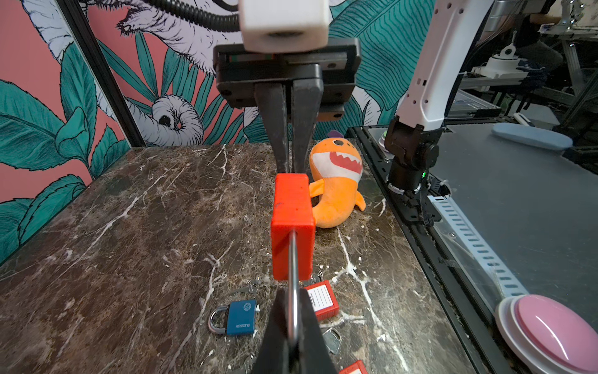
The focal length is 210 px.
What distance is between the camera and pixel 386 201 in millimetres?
448

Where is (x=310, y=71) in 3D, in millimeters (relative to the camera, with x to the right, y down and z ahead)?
(12, -65, 135)

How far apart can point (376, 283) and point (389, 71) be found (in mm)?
581

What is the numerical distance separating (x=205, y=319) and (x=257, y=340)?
78 mm

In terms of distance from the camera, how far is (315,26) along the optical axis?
95mm

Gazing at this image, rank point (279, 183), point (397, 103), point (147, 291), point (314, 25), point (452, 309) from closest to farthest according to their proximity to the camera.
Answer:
point (314, 25), point (279, 183), point (452, 309), point (147, 291), point (397, 103)

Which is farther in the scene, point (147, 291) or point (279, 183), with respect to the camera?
point (147, 291)

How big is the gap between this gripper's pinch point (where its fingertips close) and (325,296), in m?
0.219

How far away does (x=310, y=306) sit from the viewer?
0.081 m

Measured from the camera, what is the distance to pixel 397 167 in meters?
0.435

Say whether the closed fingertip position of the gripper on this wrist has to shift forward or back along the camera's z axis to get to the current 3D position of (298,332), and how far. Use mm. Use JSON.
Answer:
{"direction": "back", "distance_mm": 28}

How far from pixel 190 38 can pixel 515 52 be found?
4.416 feet

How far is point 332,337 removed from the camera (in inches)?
10.44

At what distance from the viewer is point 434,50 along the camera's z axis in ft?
1.026

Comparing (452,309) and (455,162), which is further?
(455,162)

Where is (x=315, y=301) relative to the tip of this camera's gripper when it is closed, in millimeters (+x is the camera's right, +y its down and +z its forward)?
(31, 101, 186)

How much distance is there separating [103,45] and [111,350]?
2.279 ft

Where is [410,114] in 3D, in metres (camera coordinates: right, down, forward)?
(0.206, -0.107, 0.366)

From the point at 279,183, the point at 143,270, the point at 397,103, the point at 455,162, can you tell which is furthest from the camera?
the point at 397,103

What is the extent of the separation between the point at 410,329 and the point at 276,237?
283 mm

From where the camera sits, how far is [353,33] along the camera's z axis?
58.1 cm

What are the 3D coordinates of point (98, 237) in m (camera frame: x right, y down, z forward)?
(-0.370, 0.102, 0.399)

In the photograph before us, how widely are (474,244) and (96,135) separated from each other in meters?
0.925

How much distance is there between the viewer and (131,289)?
1.053ft

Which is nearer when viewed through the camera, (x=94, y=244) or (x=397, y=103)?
(x=94, y=244)

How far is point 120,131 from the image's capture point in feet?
2.200

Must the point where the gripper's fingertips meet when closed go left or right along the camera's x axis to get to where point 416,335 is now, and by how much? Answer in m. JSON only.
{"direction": "right", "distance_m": 0.157}
